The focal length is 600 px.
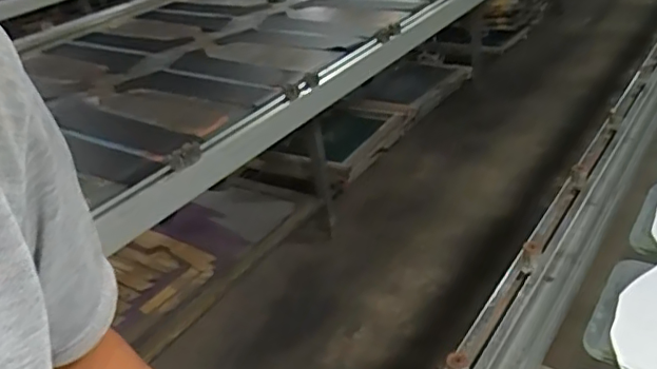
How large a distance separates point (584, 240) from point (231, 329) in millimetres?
1191

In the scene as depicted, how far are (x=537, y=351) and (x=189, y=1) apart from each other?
1.796 m

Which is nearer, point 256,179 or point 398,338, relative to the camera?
point 398,338

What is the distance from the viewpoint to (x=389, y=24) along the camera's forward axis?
4.941ft

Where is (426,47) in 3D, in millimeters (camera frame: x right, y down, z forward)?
(418, -579, 2550)

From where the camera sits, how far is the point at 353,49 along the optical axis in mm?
1544

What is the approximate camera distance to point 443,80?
2.587 m

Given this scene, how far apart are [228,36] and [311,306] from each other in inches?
34.21

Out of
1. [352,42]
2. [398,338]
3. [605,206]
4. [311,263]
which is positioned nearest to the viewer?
[605,206]

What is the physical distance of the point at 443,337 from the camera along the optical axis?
68.08 inches

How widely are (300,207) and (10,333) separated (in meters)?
1.701

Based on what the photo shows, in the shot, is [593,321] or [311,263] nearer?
[593,321]

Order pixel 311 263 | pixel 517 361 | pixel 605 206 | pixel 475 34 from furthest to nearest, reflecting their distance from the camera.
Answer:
pixel 475 34
pixel 311 263
pixel 605 206
pixel 517 361

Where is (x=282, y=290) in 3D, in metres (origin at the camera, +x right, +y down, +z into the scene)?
(-0.151, 0.348, 1.959)

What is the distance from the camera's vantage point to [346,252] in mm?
2091

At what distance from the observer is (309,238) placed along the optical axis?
214.6 centimetres

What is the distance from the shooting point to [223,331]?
1.787 m

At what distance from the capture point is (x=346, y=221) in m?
2.266

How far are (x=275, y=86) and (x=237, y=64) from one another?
290 millimetres

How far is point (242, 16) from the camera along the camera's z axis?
6.159ft

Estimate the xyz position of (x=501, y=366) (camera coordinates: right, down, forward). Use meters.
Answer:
(0.205, 0.216, 0.689)

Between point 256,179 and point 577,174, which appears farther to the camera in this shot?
point 256,179

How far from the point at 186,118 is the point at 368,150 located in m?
0.828
